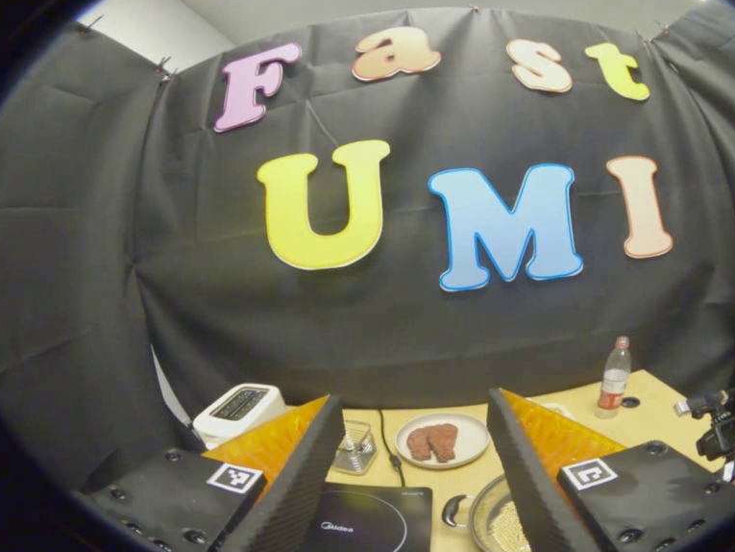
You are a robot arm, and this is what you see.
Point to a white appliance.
x=238, y=411
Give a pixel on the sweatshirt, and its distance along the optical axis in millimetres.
no sweatshirt visible
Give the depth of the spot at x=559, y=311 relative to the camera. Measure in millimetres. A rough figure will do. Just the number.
671
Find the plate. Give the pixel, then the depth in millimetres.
x=442, y=439, 588 mm
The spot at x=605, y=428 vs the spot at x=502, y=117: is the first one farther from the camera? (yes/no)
no
